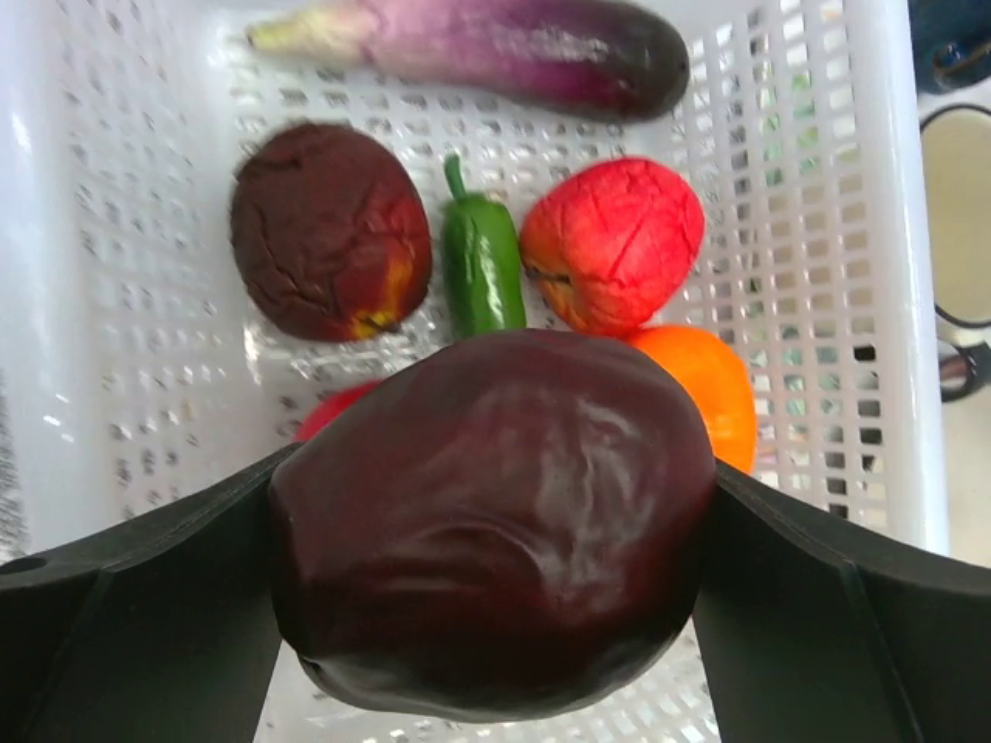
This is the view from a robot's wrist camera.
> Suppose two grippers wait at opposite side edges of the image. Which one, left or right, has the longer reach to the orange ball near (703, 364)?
left
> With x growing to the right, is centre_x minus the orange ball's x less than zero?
yes
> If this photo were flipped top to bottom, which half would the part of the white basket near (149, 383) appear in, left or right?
left
